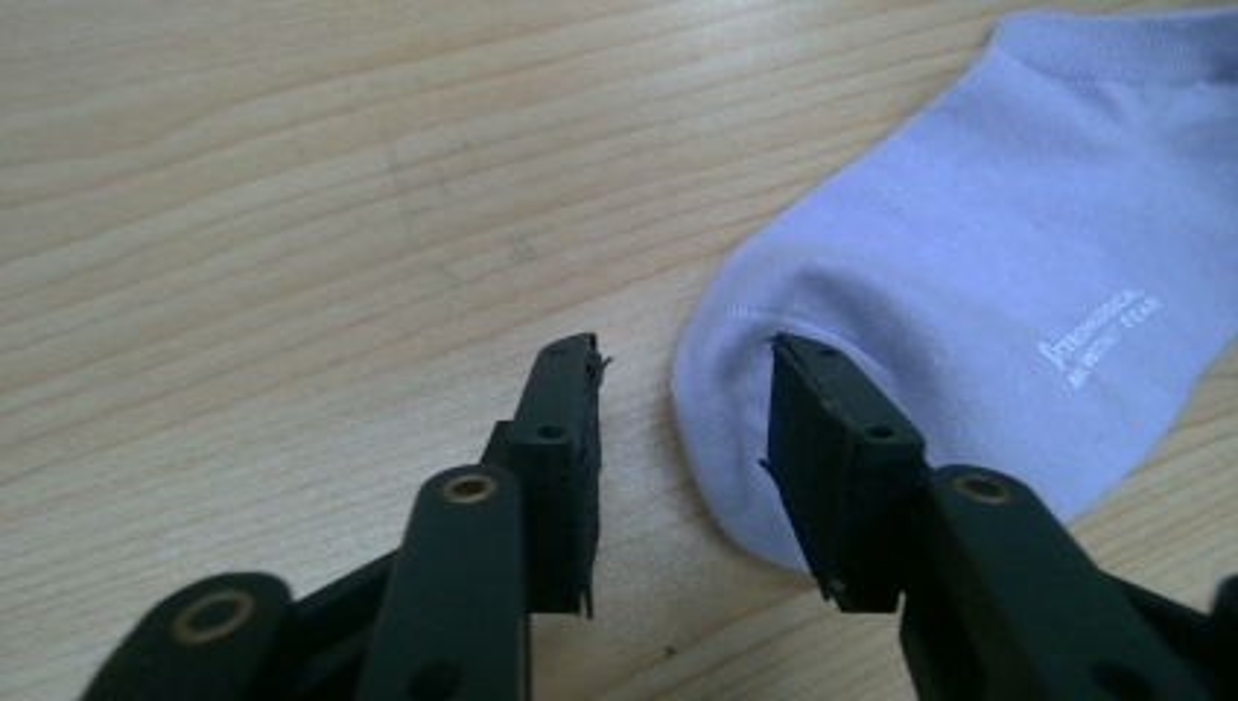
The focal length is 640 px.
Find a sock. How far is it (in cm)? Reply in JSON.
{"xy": [1008, 258], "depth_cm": 13.8}
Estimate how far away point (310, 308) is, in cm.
12.5
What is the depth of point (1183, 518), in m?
0.121
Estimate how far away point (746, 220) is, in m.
0.140
